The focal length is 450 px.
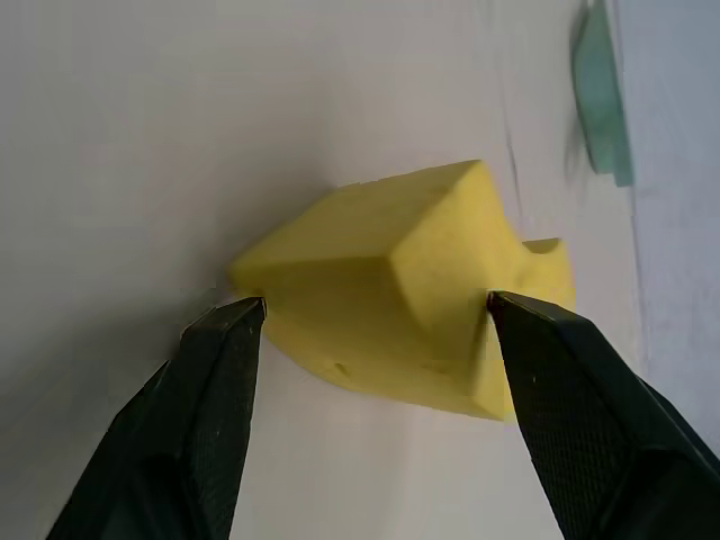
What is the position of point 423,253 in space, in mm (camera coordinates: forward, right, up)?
(87, 14, 3)

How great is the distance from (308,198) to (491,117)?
0.540 feet

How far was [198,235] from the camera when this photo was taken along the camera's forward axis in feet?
0.351

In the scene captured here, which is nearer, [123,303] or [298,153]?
[123,303]

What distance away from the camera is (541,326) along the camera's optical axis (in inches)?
3.11

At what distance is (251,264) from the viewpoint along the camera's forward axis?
103mm

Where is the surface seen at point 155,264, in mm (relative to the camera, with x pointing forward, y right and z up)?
(99, -44, 1)

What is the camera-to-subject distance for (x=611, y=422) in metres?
0.061

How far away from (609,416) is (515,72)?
0.282m

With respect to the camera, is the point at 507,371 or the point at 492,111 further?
the point at 492,111

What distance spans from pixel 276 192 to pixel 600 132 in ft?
1.045

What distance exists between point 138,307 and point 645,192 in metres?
0.691

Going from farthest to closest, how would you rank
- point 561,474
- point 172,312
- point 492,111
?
point 492,111, point 172,312, point 561,474

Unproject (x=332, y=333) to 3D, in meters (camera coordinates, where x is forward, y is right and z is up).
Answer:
(0.103, -0.005, -0.015)

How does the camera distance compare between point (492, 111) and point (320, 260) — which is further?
point (492, 111)

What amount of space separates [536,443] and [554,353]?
2.1 centimetres

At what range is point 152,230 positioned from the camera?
0.099 metres

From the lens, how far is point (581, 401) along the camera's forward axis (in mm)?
67

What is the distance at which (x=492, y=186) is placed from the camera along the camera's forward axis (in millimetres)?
114

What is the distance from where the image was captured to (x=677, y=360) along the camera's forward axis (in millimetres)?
669

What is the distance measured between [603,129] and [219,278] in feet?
1.126

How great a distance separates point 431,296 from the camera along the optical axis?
88 mm

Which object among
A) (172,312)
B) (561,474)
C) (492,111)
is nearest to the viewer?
(561,474)
